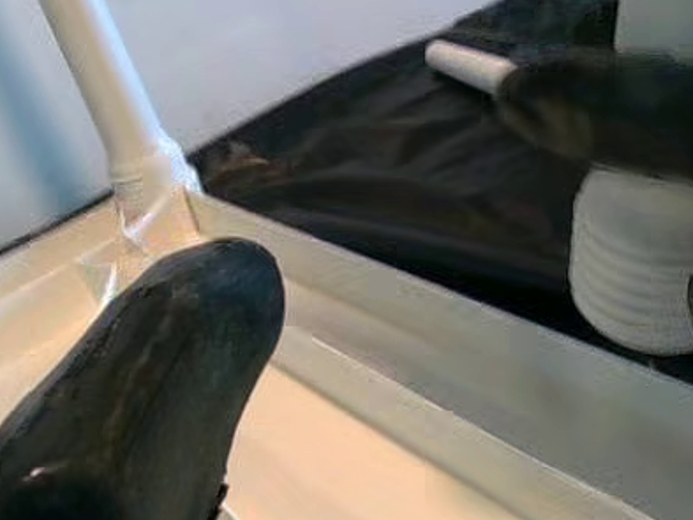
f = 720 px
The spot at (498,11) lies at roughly 785 mm from the camera.
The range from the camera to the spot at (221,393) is 83 mm.
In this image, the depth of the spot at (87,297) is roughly 391 mm.
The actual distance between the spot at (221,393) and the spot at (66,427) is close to 21 mm.
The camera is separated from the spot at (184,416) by 74 mm.
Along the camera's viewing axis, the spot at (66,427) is 65 mm out.
